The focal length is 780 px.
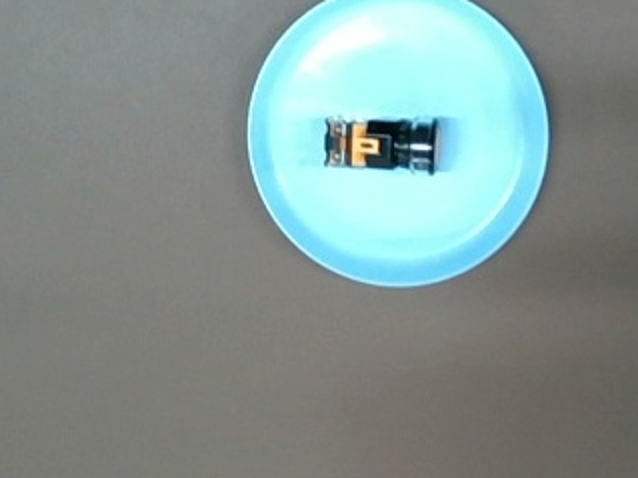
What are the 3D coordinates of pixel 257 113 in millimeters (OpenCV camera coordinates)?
(-37, -77, 496)

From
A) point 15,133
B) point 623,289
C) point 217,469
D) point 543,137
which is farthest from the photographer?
point 217,469

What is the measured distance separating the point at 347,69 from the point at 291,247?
0.403 ft

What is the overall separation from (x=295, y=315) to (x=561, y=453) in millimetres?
215

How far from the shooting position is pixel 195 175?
20.79 inches

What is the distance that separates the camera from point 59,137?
0.535 meters

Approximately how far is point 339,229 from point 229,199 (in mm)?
75

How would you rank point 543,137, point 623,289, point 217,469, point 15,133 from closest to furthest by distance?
1. point 543,137
2. point 623,289
3. point 15,133
4. point 217,469

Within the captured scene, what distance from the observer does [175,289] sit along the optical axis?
0.549m

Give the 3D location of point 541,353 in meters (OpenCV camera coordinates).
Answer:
(0.154, 0.079, 0.520)

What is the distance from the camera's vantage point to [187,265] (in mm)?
543

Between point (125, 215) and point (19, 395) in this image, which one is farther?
point (19, 395)

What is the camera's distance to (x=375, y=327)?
1.751 feet

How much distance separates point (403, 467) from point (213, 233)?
0.215 meters

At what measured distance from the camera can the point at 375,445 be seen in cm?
55.4

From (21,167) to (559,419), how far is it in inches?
15.87

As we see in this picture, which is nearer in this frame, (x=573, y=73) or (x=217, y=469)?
(x=573, y=73)

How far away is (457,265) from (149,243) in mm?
207

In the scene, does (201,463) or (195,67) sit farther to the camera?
(201,463)

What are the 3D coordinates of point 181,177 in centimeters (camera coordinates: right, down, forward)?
(-8.8, -4.0, 53.0)

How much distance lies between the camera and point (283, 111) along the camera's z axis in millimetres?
501

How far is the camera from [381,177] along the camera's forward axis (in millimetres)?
503

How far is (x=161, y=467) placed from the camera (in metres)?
0.583
